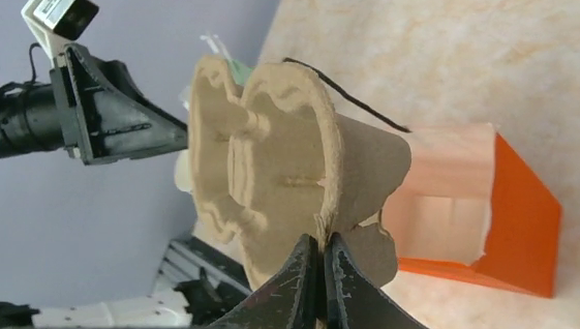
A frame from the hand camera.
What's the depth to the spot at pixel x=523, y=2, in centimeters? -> 61.0 cm
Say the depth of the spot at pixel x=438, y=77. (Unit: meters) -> 0.671 m
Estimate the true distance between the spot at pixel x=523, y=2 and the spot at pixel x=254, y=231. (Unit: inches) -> 24.1 in
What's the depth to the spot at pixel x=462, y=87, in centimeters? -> 63.9 cm
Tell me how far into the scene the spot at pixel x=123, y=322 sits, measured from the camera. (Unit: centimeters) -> 61.2 cm
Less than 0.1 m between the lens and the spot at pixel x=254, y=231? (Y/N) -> N
